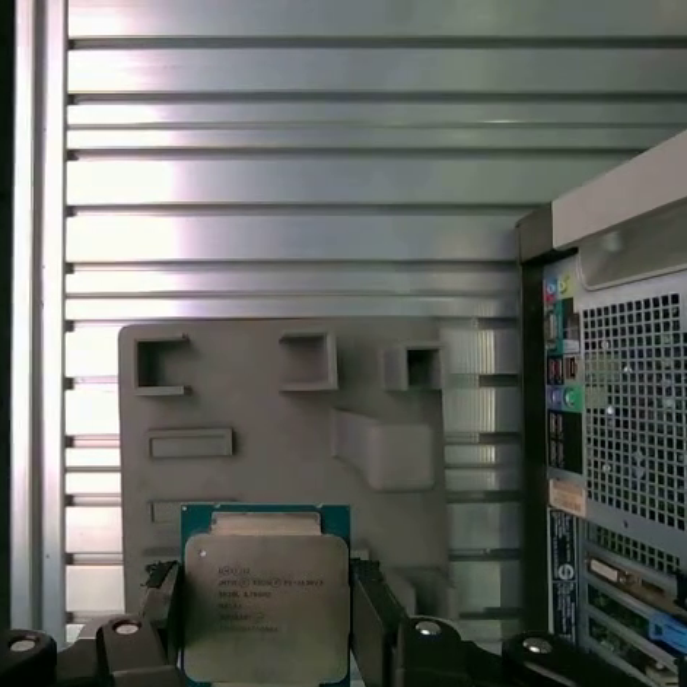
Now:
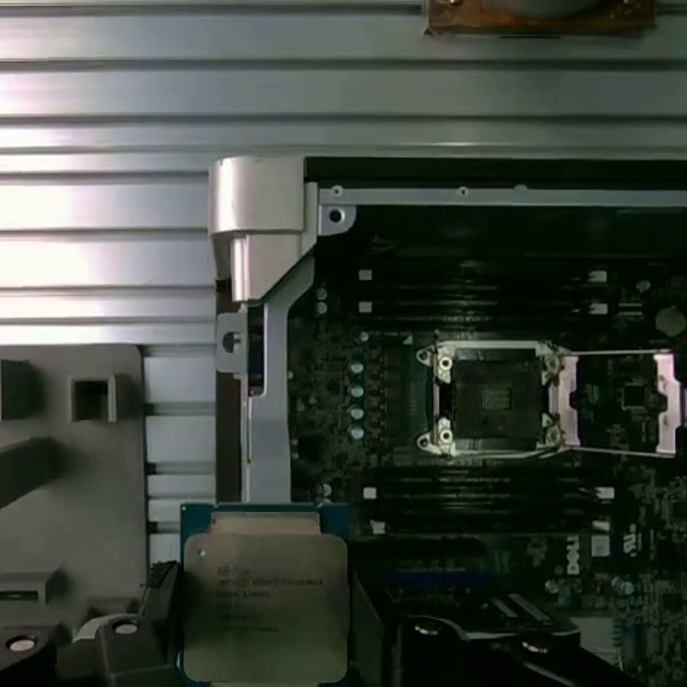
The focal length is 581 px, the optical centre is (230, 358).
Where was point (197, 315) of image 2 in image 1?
[492, 289]
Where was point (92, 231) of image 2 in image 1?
[388, 205]
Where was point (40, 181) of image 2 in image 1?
[334, 155]
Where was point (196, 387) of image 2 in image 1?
[492, 359]
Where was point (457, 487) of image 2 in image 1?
out of view
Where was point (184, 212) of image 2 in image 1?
[478, 187]
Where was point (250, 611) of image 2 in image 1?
moved
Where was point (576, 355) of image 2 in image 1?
out of view
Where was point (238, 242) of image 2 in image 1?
out of view
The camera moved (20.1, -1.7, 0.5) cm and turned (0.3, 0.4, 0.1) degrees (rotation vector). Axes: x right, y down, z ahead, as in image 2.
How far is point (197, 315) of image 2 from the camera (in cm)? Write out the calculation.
Match in image 1: (492, 289)
Lens distortion: small
Without the rotation = (492, 289) rotated by (-0.3, -0.4, -0.1) degrees = (487, 292)
Shift in x = 487 - 197 = 290 px
Pixels from centre = 487 - 230 = 257 px
Depth = (focal length × move right - pixels from centre × move ahead) / shift = (581 × 20.1 - 257 × 0.5) / 290 = (11678.1 - 128.5) / 290 = 11549.6 / 290 = 39.8 cm
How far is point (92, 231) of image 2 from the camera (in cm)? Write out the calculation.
Match in image 1: (388, 205)
Lens distortion: small
Without the rotation = (388, 205) rotated by (-0.3, -0.4, -0.1) degrees = (383, 208)
Shift in x = 383 - 92 = 291 px
Pixels from centre = 383 - 230 = 153 px
Depth = (focal length × move right - pixels from centre × move ahead) / shift = (581 × 20.1 - 153 × 0.5) / 291 = (11678.1 - 76.5) / 291 = 11601.6 / 291 = 39.9 cm
